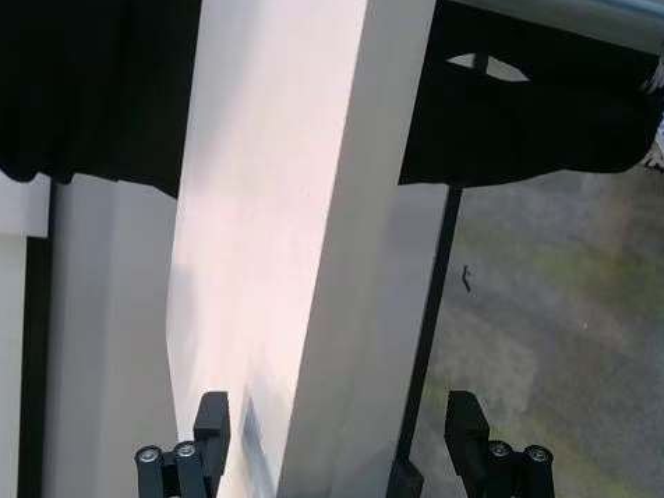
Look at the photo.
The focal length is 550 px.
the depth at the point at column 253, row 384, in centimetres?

Roughly 17.7 cm from the viewpoint.

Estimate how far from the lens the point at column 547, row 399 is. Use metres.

The point at column 547, row 399 sits about 1.150 m away.

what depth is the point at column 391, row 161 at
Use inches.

Looks like 5.0 in.

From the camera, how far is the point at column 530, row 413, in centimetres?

It's 119.6 cm away.

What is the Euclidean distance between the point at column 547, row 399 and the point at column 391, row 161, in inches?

The distance is about 45.7 in.

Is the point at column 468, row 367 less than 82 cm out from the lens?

Nope

